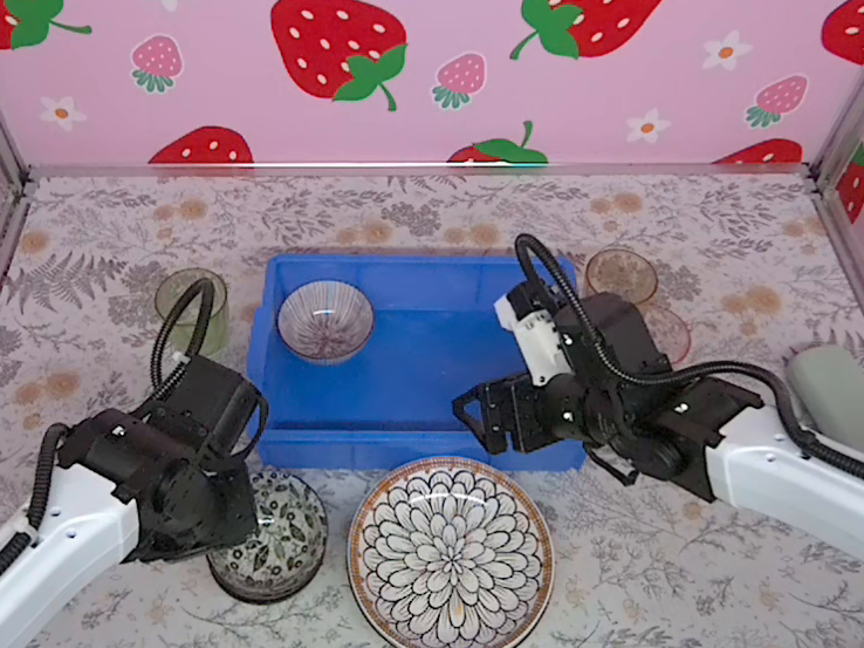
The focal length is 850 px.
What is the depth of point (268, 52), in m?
1.126
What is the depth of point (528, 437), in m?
0.756
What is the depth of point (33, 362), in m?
1.043
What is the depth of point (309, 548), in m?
0.839
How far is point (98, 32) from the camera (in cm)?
111.0
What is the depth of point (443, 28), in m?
1.107
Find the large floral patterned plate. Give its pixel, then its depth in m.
(452, 560), 0.867 m
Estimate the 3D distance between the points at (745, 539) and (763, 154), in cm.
61.5
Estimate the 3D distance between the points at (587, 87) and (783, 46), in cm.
25.6
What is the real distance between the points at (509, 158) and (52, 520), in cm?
91.1
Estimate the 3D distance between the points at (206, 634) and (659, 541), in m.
0.474
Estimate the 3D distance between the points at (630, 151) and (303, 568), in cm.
76.5
